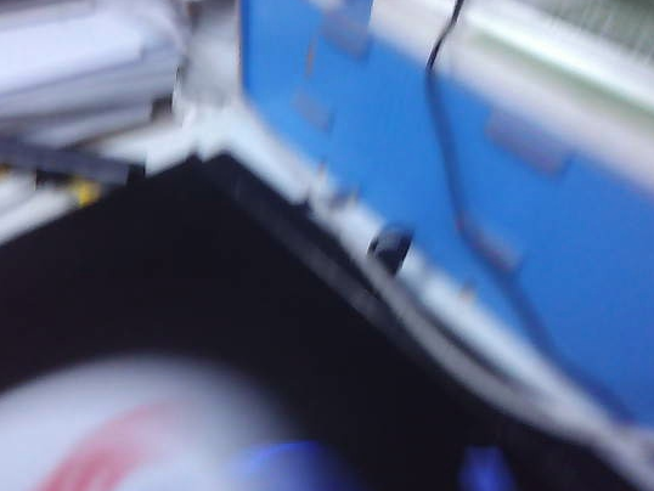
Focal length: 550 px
Prompt: Please report the distance between the lens and point (72, 13). No need to be exact. Write numbers in words.
Response: Nineteen inches.

Prompt: Please report the distance between the lens and point (384, 195). No need to be exact. Write numbers in words.
Response: Thirteen inches.

Prompt: Please report the distance between the lens and point (604, 111). No need to be exact. Write numbers in words.
Response: Ten inches.

Prompt: Please report the distance between the lens and point (137, 88). No need to be exact. Write numbers in words.
Response: Nineteen inches.

Prompt: Please report the distance between the lens and point (41, 248). No need to be exact. Write numbers in words.
Response: Twelve inches.

Prompt: Please report the distance between the lens and point (103, 468). No need to be exact. Write numbers in words.
Response: Nine inches.

Prompt: Report the depth value at point (559, 416). No need to be exact. Write numbers in words.
Response: Ten inches.

Prompt: Between point (137, 88) and point (72, 13), what's the distance? No need to be exact. Write numbers in words.
Response: Four inches.

